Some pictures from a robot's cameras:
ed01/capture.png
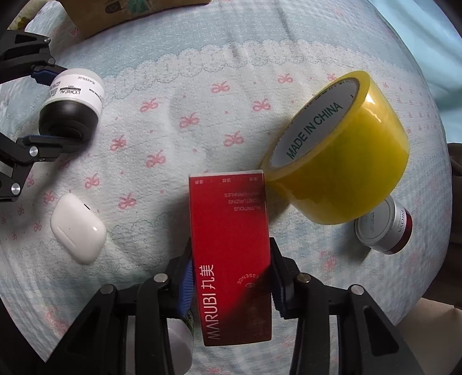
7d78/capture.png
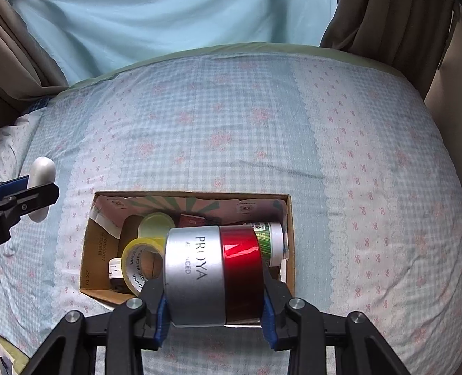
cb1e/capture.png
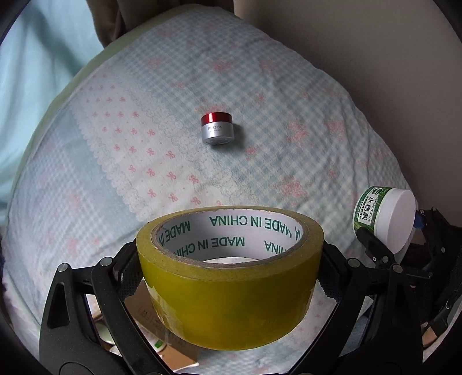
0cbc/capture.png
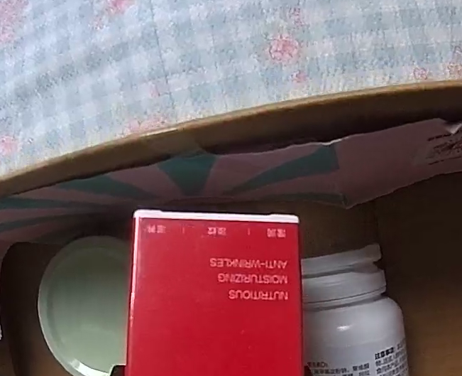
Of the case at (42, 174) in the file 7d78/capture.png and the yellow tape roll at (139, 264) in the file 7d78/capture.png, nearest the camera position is the case.
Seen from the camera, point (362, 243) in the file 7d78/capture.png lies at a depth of 32.3 centimeters.
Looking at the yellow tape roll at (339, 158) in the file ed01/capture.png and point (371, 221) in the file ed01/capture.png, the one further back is point (371, 221) in the file ed01/capture.png.
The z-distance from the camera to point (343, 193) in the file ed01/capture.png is 6.8 centimeters.
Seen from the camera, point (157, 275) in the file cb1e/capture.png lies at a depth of 6.2 centimeters.
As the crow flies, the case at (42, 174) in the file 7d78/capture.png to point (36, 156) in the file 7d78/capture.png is 65.9 centimeters.
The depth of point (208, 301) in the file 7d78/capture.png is 7.5 centimeters.
